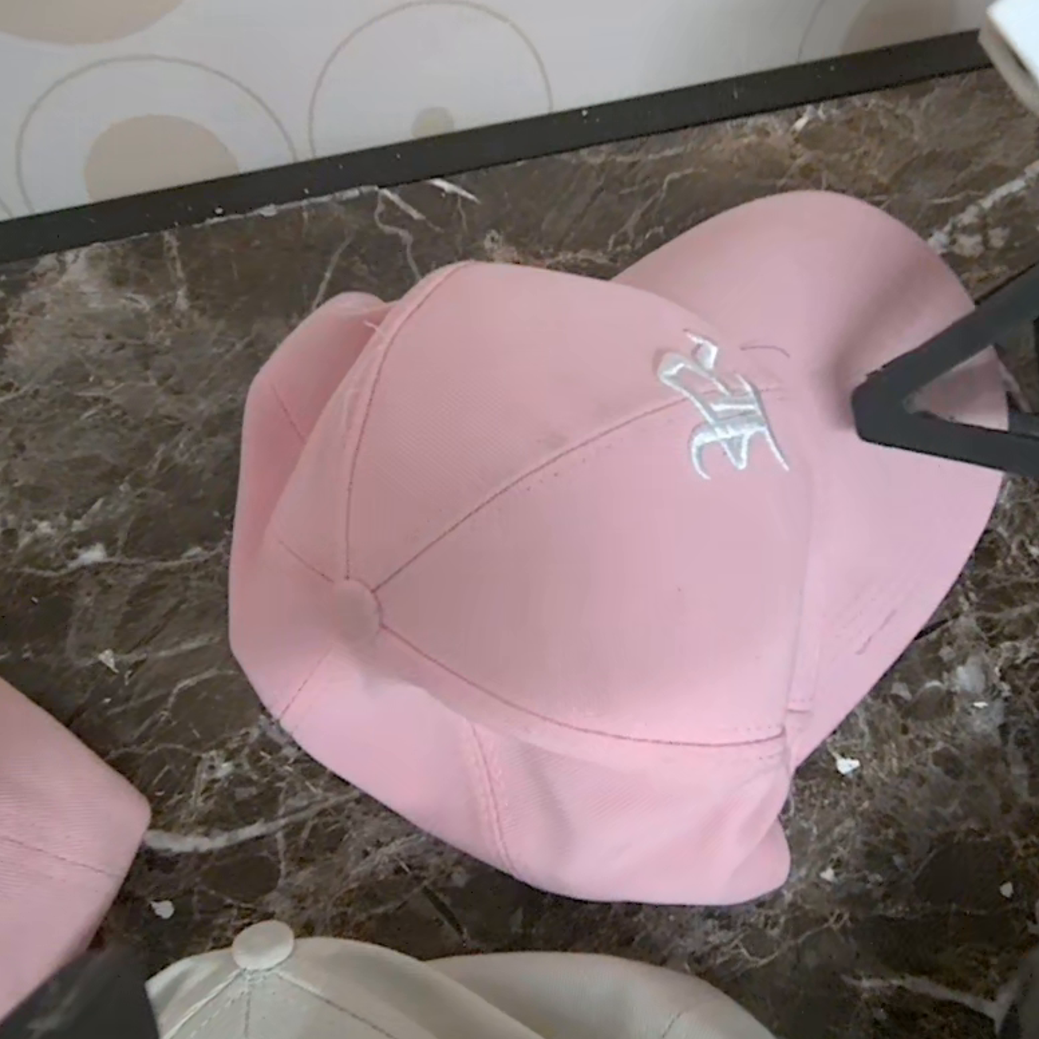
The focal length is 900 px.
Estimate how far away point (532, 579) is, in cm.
20.9
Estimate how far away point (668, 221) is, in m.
0.356
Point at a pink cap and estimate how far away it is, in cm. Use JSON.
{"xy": [584, 557], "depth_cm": 21.0}
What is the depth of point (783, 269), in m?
0.300
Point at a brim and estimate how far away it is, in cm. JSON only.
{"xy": [808, 272], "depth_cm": 29.9}
